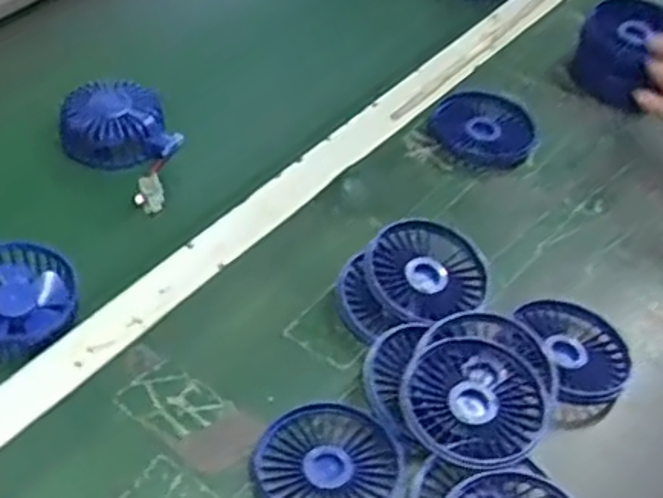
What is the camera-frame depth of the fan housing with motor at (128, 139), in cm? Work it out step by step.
Edges: (59, 117), (164, 192)
Actual span across the view: about 10.7 cm
Span in the image = sqrt((164 - 59)^2 + (192 - 117)^2) = 129 px
Focal length: about 880 px
Depth = focal length * actual span / span in the image = 880 * 10.7 / 129 = 73.0 cm
